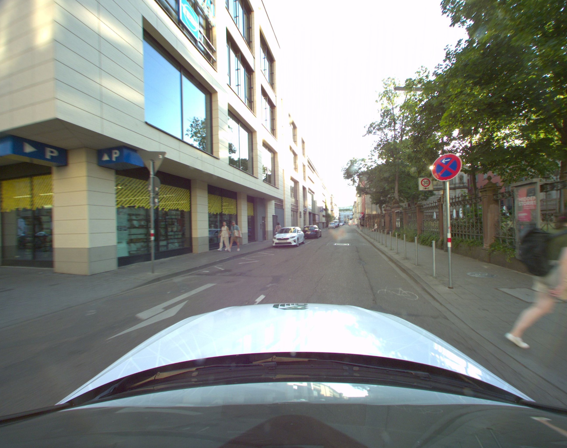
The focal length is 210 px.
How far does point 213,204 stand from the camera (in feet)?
43.0

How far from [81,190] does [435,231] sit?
50.1 ft

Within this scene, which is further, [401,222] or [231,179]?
[401,222]

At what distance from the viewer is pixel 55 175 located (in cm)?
688

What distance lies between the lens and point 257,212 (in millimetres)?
18727

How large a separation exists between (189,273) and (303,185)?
32.3 metres

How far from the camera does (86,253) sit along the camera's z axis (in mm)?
6497

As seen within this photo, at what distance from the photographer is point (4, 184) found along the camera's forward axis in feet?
27.5

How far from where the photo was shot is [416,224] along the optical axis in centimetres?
1420

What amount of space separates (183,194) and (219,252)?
3443 millimetres

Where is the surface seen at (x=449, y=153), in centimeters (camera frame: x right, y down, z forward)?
(367, -155, 463)

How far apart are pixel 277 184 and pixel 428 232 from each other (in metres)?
12.7

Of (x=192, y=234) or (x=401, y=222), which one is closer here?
(x=192, y=234)

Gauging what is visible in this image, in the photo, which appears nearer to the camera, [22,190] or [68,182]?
[68,182]

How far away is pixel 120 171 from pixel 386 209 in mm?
23965

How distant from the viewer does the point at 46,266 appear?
7682 mm

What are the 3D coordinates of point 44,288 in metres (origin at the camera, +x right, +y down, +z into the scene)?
(-5.86, 1.56, 5.32)

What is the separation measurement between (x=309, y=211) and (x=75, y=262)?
3954 cm

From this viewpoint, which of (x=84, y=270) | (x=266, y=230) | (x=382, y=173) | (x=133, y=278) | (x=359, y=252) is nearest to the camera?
(x=133, y=278)

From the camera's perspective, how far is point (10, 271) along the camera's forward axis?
24.5 ft

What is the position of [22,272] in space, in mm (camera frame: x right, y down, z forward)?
(-8735, 1585, 7290)

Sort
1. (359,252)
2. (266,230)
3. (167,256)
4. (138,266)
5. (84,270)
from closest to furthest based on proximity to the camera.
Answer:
(84,270) → (138,266) → (167,256) → (359,252) → (266,230)

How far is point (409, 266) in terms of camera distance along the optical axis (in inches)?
266
